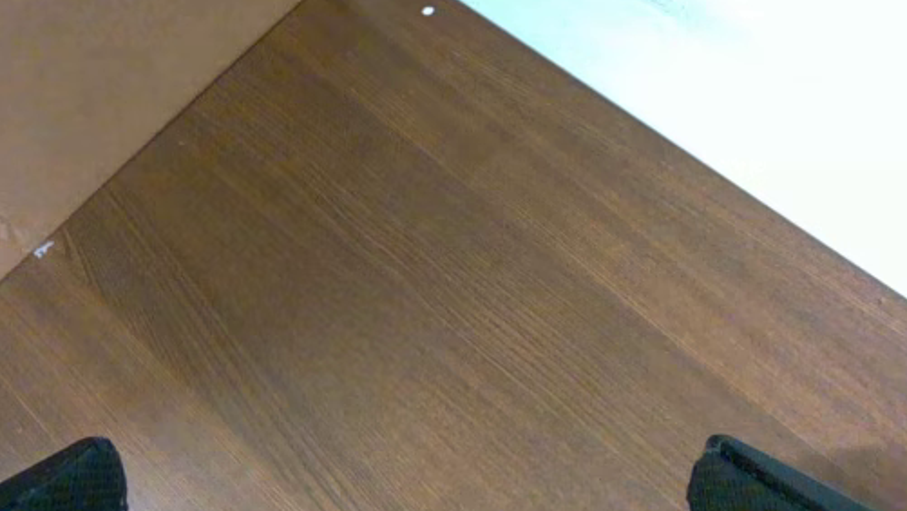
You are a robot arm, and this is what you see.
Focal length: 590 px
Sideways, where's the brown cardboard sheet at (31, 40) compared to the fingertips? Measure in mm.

261 millimeters to the left

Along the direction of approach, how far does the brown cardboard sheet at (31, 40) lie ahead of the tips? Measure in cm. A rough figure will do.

roughly 34 centimeters

